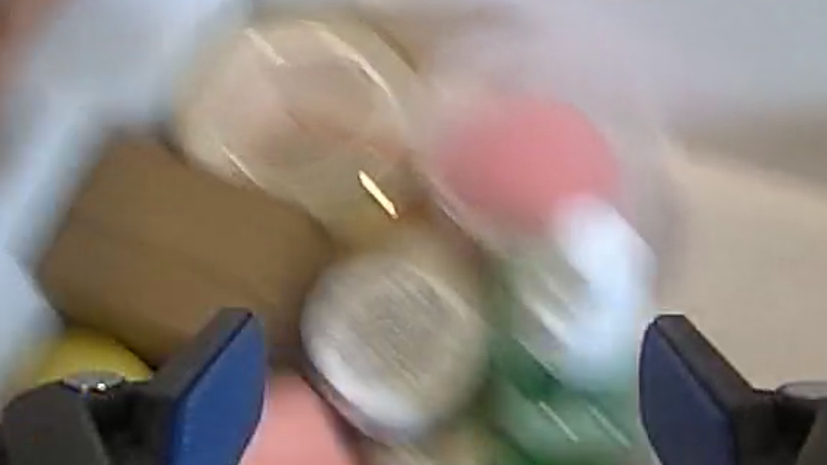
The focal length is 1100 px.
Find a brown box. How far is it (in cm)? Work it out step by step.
Position in the image: (163, 241)
Edge pixels: (68, 209), (296, 321)
Apparent size = √((296 − 68)² + (321 − 209)²) = 254 px
Actual size ≈ 6.0 cm
Distance from the camera = focal length × actual size ÷ apparent size = 1100 × 6.0 ÷ 254 = 26.0 cm
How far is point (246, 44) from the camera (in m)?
0.320
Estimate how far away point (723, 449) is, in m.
0.098
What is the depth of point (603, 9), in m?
0.299
